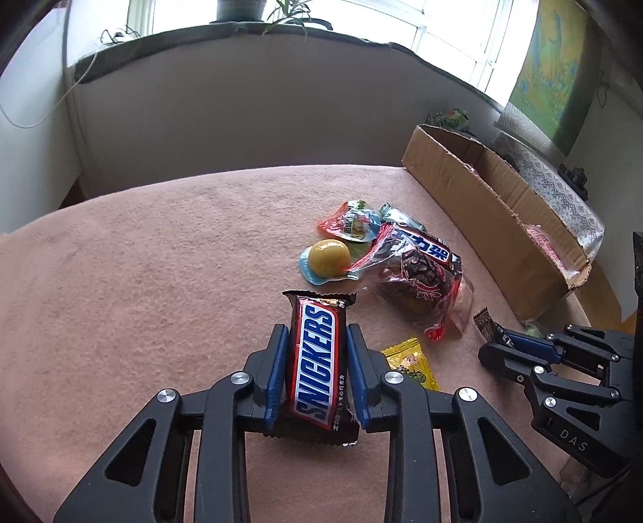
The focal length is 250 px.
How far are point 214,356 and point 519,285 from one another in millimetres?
239

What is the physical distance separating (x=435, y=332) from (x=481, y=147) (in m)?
0.35

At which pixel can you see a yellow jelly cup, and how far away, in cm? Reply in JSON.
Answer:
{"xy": [328, 257], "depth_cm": 15.4}

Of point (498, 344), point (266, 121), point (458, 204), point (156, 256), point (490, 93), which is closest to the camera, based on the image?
point (498, 344)

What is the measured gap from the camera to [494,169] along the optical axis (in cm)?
29.6

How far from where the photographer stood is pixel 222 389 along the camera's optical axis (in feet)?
0.23

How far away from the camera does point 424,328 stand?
0.15 meters

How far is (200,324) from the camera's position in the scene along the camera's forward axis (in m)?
0.13

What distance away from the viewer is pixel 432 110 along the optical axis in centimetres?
67.6

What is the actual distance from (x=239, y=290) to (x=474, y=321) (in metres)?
0.16

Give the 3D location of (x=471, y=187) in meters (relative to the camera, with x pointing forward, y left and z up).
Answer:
(0.195, -0.148, 0.077)

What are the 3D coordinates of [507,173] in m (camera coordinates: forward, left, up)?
(0.276, -0.293, 0.143)

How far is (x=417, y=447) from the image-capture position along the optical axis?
0.05 m

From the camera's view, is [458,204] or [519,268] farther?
[458,204]

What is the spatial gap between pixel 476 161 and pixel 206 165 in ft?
2.10

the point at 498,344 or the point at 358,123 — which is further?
the point at 358,123

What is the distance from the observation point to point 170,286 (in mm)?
137

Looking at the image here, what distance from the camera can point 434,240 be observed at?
0.18 metres
